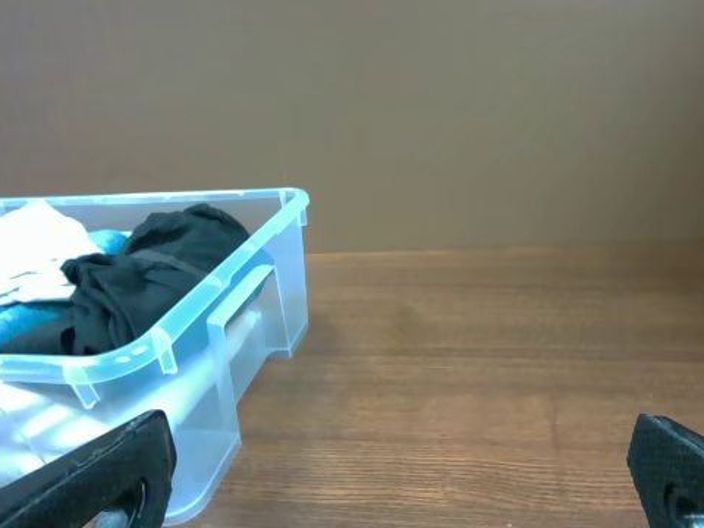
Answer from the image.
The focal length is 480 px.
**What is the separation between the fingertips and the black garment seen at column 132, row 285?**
Estimated at 11.6 inches.

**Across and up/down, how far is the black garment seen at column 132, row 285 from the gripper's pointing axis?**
Move 7.5 inches to the left and 3.0 inches down.

